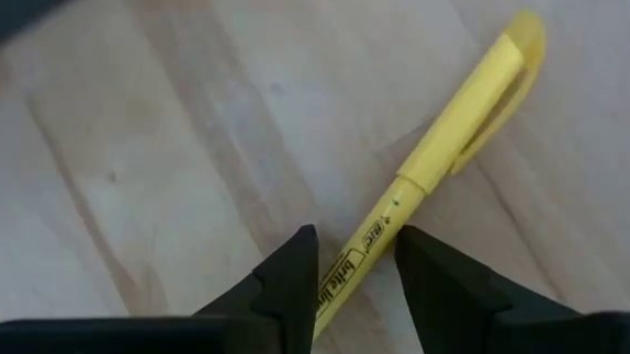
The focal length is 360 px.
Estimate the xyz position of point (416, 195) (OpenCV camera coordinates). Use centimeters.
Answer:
(2.7, 0.5, 9.3)

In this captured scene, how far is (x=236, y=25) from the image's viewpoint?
0.105m

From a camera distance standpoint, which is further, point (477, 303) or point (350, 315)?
point (350, 315)

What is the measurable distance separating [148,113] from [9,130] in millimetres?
47

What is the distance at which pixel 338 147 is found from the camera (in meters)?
0.099

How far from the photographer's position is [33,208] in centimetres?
11.0

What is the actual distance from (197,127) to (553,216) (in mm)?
101

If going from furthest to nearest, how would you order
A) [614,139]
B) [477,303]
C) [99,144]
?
[99,144] > [614,139] > [477,303]

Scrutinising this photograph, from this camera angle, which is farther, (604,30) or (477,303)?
(604,30)

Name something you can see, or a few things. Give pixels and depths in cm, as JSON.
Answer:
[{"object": "yellow highlighter", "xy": [440, 164], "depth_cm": 9.2}]

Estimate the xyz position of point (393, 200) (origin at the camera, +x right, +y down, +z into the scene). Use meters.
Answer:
(0.020, 0.006, 0.092)

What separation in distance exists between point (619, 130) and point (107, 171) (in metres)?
0.143

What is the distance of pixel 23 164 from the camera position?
11.2cm

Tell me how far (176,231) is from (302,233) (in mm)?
39

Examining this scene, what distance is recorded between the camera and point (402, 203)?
3.63 inches

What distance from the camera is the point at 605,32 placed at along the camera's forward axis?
0.301ft

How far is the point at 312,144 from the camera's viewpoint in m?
0.100

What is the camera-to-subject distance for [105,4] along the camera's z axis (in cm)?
11.1
